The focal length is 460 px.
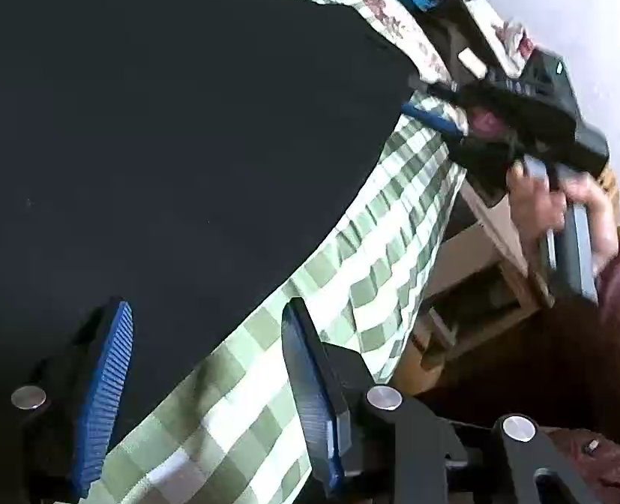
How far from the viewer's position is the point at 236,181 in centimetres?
19.8

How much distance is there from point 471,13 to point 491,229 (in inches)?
16.86

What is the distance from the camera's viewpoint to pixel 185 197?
6.74 inches

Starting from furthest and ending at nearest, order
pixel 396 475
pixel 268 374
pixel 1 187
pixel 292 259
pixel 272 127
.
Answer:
pixel 272 127
pixel 292 259
pixel 268 374
pixel 1 187
pixel 396 475

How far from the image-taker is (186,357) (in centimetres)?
14.2

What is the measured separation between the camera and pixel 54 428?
67 millimetres

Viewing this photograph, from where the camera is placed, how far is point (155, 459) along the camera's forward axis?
121 mm

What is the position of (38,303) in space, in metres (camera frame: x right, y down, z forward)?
(-0.074, 0.016, 0.112)

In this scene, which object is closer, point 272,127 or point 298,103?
point 272,127

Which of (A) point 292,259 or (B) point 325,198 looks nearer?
(A) point 292,259

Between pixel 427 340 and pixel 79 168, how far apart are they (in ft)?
4.087

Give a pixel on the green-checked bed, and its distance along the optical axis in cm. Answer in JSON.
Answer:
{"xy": [225, 477], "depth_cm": 13.7}

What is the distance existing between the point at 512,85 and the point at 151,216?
0.919ft

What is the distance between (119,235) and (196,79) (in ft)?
0.344

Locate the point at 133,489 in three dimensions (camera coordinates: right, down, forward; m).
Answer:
(-0.046, 0.069, 0.112)

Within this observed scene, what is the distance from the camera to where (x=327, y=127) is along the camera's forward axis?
279 millimetres

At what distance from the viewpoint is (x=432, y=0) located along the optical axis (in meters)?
0.850

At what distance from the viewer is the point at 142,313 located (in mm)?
137
